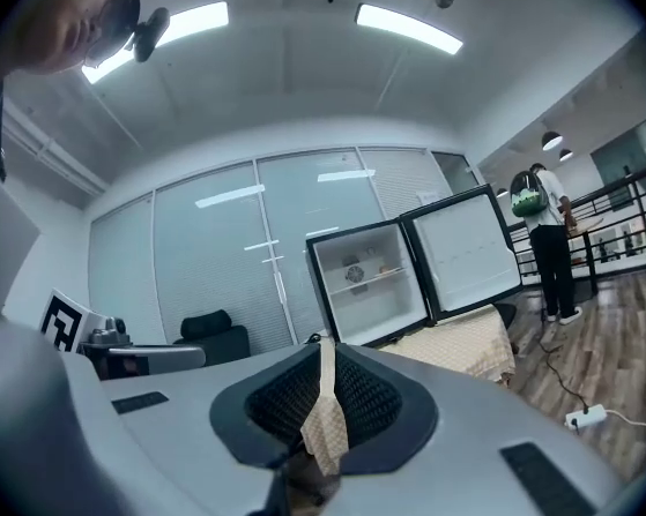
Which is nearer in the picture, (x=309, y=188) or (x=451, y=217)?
(x=451, y=217)

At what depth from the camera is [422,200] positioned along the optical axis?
5.795 ft

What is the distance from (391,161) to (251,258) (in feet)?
6.041

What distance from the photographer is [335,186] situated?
163.1 centimetres

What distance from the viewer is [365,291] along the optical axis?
2.818 feet

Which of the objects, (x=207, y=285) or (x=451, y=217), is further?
(x=207, y=285)

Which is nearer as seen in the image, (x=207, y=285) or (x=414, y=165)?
(x=207, y=285)

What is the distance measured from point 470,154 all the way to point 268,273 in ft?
11.062

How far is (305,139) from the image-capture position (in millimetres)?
1670

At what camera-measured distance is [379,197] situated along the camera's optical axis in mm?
1679

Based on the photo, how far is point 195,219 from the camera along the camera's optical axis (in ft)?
4.374

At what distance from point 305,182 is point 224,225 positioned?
2.736 ft

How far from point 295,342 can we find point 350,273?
80.8 cm

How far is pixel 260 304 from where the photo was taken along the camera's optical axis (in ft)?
4.268

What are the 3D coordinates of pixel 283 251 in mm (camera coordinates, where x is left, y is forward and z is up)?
(326, 1428, 58)

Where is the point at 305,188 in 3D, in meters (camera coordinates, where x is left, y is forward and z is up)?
(0.163, 1.576, 0.652)

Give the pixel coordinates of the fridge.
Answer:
[375,283]

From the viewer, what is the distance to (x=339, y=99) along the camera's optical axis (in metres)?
1.784
